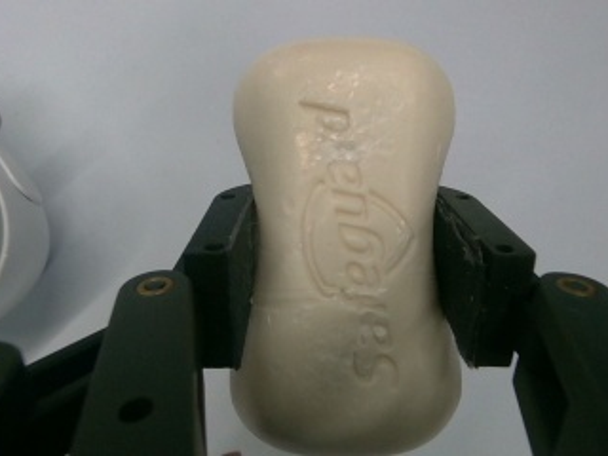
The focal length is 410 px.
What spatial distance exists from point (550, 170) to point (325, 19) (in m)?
0.145

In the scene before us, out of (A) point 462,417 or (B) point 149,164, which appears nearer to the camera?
(A) point 462,417

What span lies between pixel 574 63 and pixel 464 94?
0.219 ft

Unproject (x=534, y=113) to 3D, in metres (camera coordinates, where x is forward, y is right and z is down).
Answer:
(0.217, 0.124, -0.062)

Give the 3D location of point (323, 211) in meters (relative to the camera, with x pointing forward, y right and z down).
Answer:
(0.079, 0.004, -0.003)

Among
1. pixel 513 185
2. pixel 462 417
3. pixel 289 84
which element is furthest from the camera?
pixel 513 185

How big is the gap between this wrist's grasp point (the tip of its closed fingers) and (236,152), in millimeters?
118

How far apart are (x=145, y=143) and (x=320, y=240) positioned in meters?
0.166

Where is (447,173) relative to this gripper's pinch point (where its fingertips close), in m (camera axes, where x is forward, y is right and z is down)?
(0.102, 0.066, -0.023)

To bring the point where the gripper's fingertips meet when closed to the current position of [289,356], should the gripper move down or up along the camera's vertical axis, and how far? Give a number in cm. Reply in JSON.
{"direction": "down", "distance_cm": 2.9}

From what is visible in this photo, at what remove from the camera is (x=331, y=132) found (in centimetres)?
7.8

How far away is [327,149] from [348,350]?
1.50 inches

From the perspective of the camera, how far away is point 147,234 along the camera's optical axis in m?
0.204

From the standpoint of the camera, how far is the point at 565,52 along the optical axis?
8.80 inches

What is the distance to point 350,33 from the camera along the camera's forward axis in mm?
225

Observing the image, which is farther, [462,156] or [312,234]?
[462,156]

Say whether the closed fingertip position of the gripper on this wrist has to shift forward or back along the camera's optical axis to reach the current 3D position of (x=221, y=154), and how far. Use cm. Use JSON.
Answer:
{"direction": "forward", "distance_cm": 10.5}

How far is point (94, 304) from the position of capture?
0.197m

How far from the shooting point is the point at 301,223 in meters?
0.080

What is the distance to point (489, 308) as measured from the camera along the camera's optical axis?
2.80 inches

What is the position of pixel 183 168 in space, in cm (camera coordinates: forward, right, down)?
(21.1, -6.1, -3.0)

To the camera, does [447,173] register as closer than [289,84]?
No

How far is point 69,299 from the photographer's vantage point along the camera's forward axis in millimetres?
197

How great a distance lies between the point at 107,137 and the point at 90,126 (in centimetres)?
1.1

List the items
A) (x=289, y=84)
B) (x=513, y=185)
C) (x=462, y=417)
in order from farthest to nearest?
(x=513, y=185), (x=462, y=417), (x=289, y=84)

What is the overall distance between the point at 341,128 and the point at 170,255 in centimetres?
14.7

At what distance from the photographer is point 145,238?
204 mm
